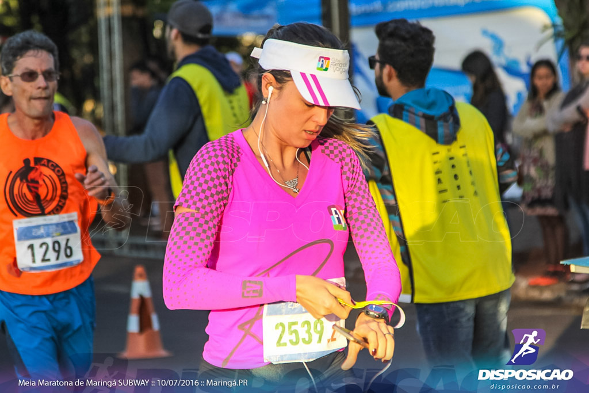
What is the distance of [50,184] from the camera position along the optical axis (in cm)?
724

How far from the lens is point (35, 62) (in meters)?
7.44

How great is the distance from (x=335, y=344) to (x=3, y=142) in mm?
2713

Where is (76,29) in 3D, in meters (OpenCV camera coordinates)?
(-4.25, -3.25, 31.41)

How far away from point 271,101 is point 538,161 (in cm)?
960

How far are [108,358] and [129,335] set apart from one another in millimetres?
1297

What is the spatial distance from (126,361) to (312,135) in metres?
5.91

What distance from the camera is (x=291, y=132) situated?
15.8 ft

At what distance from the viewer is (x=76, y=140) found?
7449 millimetres

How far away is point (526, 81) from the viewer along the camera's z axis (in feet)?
51.3

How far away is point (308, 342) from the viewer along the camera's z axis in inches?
193

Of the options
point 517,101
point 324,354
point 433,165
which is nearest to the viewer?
point 324,354

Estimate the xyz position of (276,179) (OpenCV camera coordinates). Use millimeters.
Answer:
(-53, -52, 4883)

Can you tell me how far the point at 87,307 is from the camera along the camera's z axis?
7.56 metres

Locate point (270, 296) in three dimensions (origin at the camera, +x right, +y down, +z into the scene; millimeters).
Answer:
(-67, 272, 4402)

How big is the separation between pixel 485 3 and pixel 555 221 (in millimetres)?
2238

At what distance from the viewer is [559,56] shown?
48.1ft

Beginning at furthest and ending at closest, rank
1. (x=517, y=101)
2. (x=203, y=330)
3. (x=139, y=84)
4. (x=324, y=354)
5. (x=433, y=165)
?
(x=139, y=84), (x=517, y=101), (x=203, y=330), (x=433, y=165), (x=324, y=354)

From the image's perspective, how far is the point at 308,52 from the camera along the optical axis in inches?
187

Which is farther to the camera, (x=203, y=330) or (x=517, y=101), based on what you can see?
(x=517, y=101)

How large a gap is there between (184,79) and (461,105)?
2371 mm

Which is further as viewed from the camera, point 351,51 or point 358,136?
point 351,51

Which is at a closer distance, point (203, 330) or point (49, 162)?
point (49, 162)
